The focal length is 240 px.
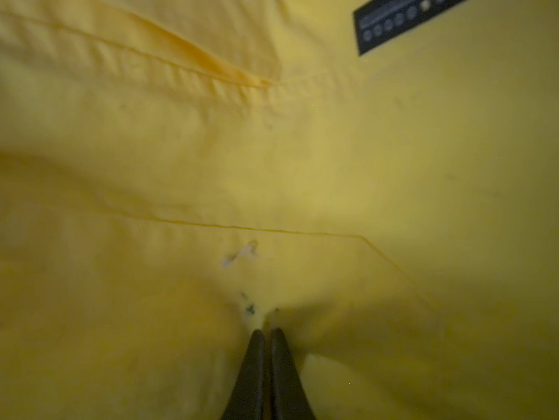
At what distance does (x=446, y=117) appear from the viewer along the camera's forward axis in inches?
3.15

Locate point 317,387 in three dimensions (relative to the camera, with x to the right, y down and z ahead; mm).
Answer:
(14, 60, 88)

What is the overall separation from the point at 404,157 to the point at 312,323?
0.070 meters

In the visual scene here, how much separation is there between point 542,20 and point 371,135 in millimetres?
49

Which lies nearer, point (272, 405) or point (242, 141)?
point (272, 405)

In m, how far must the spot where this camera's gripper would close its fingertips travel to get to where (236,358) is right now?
0.028

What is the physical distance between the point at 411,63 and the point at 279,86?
47 millimetres

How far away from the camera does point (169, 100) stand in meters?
0.090

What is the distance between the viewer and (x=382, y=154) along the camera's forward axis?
0.086 m

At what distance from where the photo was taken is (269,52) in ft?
0.312

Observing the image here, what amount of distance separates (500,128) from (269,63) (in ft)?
0.268

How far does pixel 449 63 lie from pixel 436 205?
4.4cm

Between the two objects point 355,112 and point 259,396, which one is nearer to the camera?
point 259,396

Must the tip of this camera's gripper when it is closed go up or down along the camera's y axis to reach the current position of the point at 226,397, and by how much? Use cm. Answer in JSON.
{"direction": "down", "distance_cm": 2.9}

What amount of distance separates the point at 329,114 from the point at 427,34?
0.124 ft

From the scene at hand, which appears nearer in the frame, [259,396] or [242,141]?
[259,396]

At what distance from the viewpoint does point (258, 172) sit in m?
0.100

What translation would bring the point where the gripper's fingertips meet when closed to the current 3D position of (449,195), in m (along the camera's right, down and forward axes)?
(0.062, -0.054, -0.014)

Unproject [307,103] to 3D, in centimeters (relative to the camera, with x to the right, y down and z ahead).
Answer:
(1.1, -3.9, 9.3)

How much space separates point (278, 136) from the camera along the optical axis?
0.096 m

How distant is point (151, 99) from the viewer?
8.7 centimetres

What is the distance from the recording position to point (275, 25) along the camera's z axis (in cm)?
9.3

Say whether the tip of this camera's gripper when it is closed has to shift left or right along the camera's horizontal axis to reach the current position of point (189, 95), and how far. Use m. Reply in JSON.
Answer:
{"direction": "left", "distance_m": 0.030}

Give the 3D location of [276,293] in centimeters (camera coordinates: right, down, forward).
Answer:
(-0.2, 3.6, 10.9)

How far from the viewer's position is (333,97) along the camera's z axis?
90 millimetres
